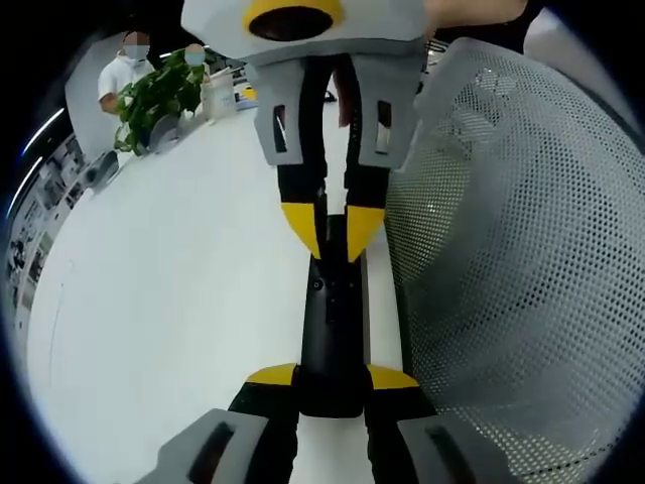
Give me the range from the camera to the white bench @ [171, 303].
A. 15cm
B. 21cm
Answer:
A
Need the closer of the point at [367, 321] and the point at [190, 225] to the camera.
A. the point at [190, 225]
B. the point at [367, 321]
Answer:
B
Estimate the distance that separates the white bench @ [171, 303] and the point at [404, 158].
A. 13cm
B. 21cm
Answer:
B
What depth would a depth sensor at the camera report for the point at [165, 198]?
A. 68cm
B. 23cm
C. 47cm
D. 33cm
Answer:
B
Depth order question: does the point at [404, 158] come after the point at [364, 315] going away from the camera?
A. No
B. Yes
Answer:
A
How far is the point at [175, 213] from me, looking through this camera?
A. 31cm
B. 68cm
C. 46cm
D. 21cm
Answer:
D
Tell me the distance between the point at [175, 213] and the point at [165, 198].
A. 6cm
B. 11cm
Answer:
A
